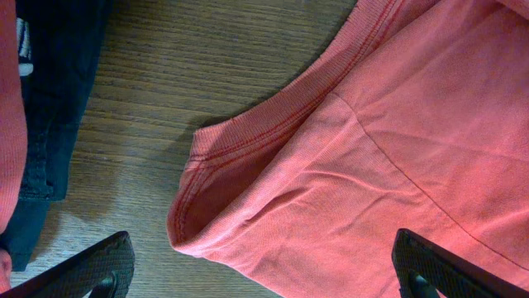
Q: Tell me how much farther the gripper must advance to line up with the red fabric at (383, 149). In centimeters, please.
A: approx. 7.8 cm
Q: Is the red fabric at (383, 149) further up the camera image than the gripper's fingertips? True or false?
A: true
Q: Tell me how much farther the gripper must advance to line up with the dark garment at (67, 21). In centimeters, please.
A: approx. 5.2 cm
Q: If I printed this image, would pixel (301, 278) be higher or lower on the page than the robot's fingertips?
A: lower
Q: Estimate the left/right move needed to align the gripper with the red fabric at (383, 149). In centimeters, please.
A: right 7.4 cm
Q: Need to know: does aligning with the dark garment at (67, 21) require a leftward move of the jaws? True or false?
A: true
